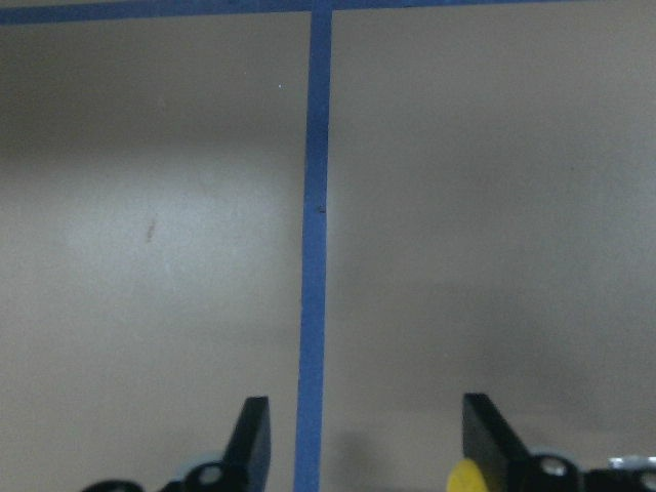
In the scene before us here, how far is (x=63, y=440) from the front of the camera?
19.8 centimetres

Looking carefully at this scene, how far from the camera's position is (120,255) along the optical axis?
0.688 ft

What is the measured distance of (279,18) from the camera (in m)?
0.22

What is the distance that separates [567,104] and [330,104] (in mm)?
101

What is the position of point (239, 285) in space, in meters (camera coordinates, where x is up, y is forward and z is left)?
(-0.016, 0.202, 0.038)

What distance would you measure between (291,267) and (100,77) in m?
0.13

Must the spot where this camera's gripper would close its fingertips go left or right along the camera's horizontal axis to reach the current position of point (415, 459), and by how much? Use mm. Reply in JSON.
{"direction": "right", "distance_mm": 21}

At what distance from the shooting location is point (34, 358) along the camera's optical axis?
205mm

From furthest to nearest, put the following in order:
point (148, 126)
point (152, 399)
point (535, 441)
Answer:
1. point (148, 126)
2. point (152, 399)
3. point (535, 441)

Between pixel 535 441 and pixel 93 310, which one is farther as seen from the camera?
pixel 93 310

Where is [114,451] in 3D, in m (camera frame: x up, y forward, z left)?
(-0.084, 0.195, 0.088)

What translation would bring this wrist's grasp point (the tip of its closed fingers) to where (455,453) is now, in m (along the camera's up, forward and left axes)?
(-0.021, 0.021, -0.036)

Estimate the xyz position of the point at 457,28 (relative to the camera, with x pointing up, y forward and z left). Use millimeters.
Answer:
(99, 213, -58)

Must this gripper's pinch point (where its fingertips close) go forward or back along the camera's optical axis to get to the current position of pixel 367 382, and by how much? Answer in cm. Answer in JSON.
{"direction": "forward", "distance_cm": 2.9}

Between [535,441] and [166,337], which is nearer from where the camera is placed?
[535,441]

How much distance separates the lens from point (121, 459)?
19.4 centimetres

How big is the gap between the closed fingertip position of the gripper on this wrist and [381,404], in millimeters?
29

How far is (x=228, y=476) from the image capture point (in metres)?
0.11

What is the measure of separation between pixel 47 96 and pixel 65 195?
0.05 m

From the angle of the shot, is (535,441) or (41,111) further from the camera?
(41,111)

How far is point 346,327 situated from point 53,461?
0.440 ft

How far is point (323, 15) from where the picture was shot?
22.1cm

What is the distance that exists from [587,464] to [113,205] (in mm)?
221

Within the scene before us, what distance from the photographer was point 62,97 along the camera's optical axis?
0.746ft

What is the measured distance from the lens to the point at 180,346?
200 millimetres

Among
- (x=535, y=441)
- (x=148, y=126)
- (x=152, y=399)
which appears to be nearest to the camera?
(x=535, y=441)

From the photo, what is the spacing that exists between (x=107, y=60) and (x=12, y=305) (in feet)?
0.40
